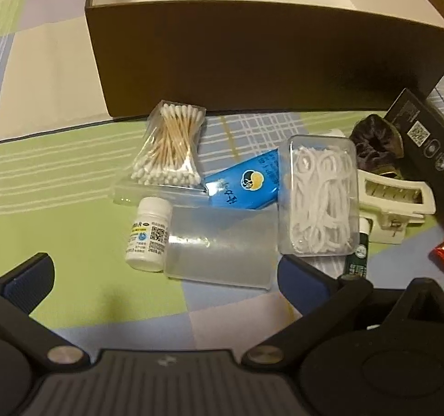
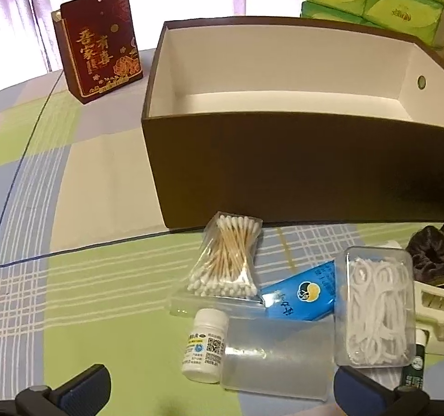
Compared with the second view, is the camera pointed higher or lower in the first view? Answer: lower
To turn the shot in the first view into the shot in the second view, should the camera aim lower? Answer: no
